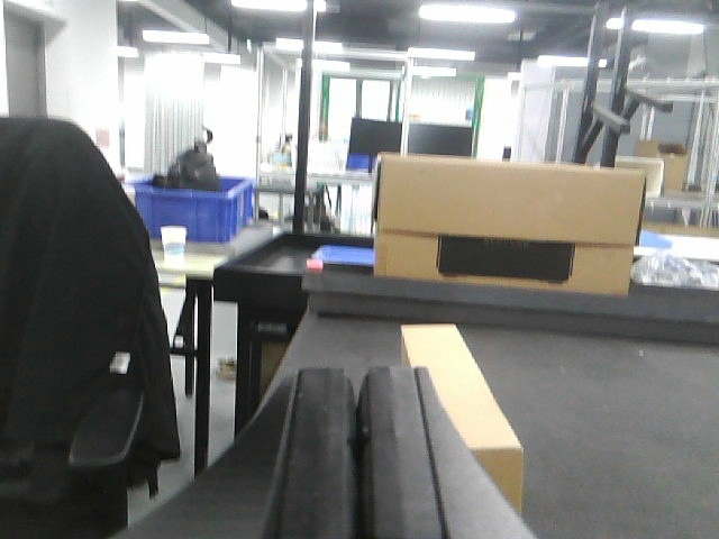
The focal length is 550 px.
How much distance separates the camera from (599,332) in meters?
1.00

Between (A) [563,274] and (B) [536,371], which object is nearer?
(B) [536,371]

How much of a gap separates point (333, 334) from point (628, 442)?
476 millimetres

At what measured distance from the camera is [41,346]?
98.3 cm

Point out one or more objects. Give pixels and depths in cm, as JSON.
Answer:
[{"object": "package", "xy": [460, 408], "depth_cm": 38.0}]

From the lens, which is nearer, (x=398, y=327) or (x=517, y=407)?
(x=517, y=407)

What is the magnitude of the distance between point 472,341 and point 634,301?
30.8 cm

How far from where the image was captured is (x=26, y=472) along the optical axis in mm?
1012

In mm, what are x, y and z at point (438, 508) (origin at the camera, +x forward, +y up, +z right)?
(71, -33, 12)

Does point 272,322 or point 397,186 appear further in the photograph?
point 272,322

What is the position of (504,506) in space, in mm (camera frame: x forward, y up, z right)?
(72, -34, 21)

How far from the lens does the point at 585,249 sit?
1.02 metres

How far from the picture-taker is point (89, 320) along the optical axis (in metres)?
1.00

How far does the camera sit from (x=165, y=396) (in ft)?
3.66

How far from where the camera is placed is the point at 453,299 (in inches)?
39.99

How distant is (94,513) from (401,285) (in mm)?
682

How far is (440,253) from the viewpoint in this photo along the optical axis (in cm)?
103.0

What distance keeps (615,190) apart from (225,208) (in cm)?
112.2
